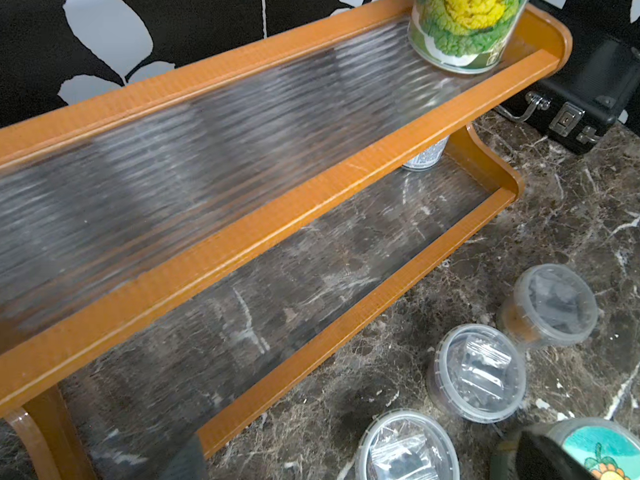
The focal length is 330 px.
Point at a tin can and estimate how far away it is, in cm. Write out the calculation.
Pixel: (464, 13)
Edges: (409, 27), (514, 27)
Size in the image = 514 - 409 = 105 px
True size ≈ 8.0 cm
Distance from the camera = focal length * true size / size in the image = 330 * 8.0 / 105 = 25.1 cm
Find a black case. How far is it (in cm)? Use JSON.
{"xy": [578, 99], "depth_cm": 43.6}
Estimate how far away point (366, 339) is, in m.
0.318
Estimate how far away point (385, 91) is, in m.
0.246
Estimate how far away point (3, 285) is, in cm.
15.0
